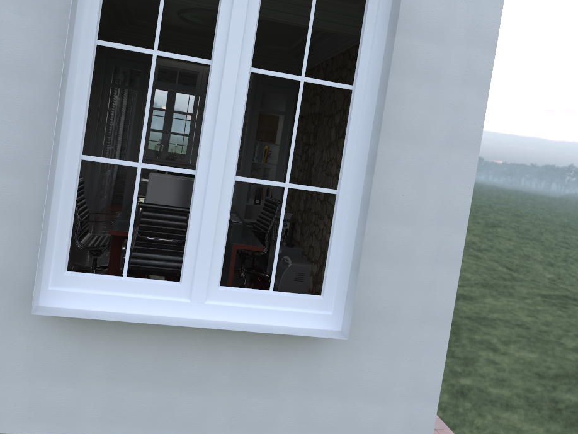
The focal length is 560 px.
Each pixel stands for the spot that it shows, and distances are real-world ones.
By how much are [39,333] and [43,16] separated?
155cm

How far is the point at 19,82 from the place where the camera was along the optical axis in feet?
8.64

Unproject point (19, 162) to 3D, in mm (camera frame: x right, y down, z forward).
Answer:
(-1298, -262, 2685)

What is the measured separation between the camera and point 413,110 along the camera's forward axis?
119 inches

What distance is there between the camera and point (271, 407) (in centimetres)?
311

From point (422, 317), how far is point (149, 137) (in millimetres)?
6188

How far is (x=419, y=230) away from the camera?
3.13 metres

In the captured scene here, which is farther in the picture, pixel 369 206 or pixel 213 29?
pixel 213 29

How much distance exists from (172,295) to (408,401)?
150 cm

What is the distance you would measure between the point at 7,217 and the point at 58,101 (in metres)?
0.68

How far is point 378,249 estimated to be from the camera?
3.10 meters

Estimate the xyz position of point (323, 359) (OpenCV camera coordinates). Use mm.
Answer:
(193, 781, 3130)

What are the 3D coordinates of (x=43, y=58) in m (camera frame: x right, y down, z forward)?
(-1.18, -0.76, 2.64)

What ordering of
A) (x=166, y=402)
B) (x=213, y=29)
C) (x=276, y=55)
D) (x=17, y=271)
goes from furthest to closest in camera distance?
(x=276, y=55)
(x=213, y=29)
(x=166, y=402)
(x=17, y=271)

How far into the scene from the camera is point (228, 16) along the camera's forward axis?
2.66 metres

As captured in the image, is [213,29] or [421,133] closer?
[421,133]

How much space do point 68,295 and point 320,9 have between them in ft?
11.7

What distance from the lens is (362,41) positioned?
2801 mm

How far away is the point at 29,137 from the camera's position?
2.68 m

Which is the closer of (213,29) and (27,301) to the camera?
(27,301)

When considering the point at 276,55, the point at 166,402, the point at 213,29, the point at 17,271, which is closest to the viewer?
the point at 17,271

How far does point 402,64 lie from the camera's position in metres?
2.98

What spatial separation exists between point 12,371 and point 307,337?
4.91ft
